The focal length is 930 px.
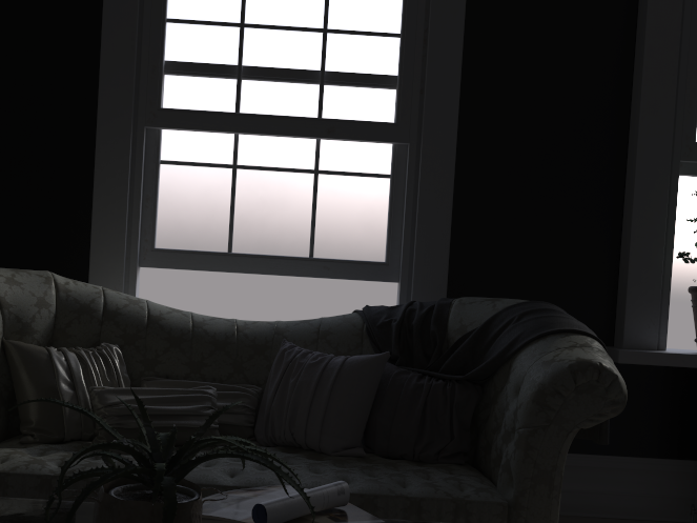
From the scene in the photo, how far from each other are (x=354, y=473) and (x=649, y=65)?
2765mm

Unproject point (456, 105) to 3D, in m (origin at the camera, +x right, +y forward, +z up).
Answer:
(0.55, 4.86, 0.79)

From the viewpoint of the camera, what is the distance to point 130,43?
476 centimetres

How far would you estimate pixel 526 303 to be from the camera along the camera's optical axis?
3.98 metres

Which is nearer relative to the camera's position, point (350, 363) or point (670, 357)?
point (350, 363)

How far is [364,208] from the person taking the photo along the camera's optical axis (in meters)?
4.93

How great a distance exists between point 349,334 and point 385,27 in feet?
5.46

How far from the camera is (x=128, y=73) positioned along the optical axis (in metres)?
4.75

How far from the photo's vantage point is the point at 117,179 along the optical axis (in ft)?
15.5

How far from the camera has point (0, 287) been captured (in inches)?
153

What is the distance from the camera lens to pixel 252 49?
4.86m

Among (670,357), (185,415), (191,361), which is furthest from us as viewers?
(670,357)

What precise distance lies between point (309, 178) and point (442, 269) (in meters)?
0.84

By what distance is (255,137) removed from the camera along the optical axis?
4899 mm

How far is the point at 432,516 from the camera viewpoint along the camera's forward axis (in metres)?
3.27

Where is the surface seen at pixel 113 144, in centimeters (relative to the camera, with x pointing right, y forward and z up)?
(-120, 474, 60)

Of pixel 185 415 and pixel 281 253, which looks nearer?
pixel 185 415

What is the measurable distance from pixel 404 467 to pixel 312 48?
2294 mm

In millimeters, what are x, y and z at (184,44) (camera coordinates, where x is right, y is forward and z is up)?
(-846, 4833, 1113)

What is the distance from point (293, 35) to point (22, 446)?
2492 mm

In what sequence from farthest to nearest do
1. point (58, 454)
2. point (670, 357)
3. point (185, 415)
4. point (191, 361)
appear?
1. point (670, 357)
2. point (191, 361)
3. point (185, 415)
4. point (58, 454)

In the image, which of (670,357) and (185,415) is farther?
(670,357)

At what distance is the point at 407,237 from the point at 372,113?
2.19ft
